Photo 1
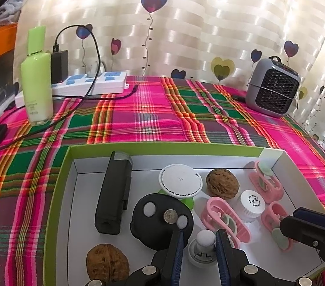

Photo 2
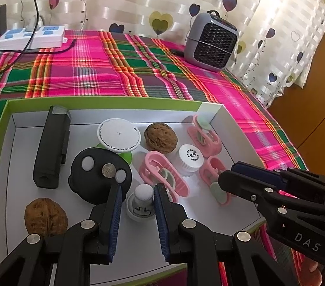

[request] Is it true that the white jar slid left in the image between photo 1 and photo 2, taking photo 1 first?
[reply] yes
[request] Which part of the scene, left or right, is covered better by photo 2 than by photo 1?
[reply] right
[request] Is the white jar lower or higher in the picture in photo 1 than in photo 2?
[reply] lower
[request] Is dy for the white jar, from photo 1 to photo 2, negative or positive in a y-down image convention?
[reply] negative
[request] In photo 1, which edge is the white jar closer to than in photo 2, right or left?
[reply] right
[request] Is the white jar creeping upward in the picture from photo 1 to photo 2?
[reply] yes
